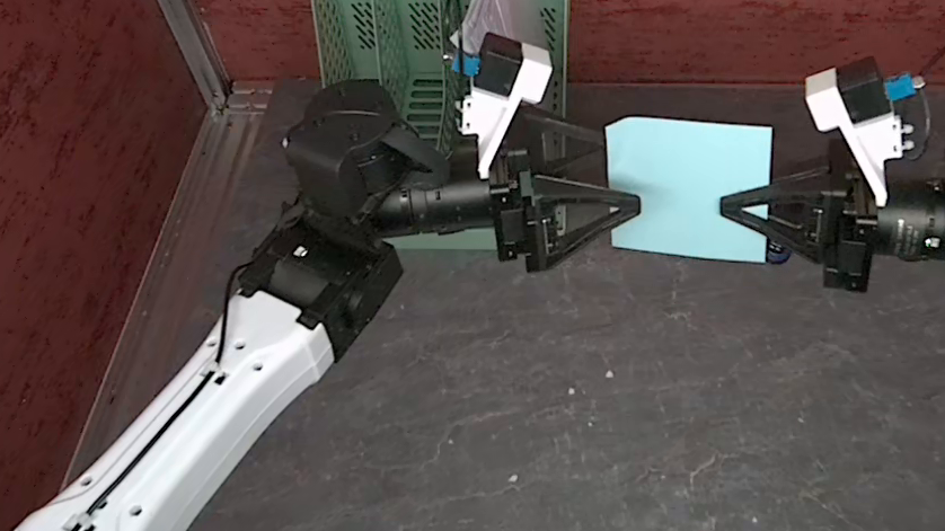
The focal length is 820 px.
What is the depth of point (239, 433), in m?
0.473
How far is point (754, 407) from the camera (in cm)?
92.3
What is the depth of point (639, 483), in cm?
86.8
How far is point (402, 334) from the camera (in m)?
0.973
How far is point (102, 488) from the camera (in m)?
0.425
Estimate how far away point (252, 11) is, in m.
1.171
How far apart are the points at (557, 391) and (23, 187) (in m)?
0.598
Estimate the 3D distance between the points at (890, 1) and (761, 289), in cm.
45.8
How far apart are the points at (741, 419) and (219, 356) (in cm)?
61.1
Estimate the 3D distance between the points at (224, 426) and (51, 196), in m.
0.562
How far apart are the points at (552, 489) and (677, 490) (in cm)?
13.2
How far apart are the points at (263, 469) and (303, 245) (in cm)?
45.5
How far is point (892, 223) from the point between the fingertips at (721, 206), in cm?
11.7
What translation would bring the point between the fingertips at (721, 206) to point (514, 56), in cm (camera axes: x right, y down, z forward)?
-14.6, -10.1, -6.5
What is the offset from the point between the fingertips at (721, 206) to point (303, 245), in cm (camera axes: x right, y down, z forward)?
-28.6, 2.3, -5.3
